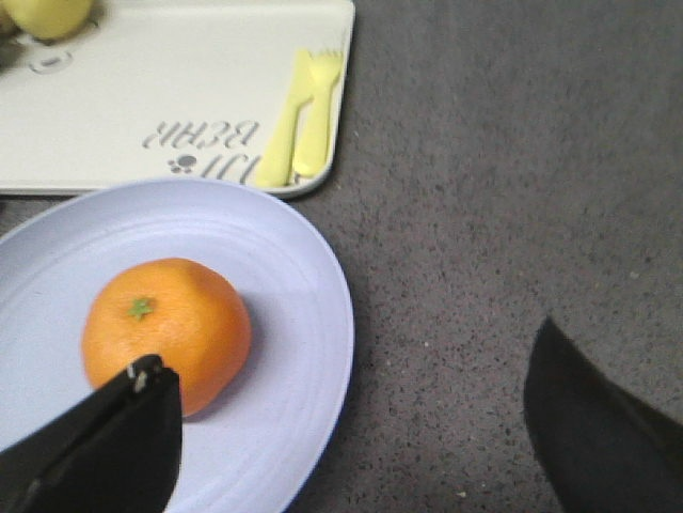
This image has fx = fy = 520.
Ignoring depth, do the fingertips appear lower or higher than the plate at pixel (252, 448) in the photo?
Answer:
higher
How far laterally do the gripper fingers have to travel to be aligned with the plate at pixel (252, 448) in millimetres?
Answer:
left 43
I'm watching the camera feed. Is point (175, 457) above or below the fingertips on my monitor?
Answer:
below
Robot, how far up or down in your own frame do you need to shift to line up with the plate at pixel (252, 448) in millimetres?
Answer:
down 103
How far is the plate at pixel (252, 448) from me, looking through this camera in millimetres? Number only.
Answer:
244
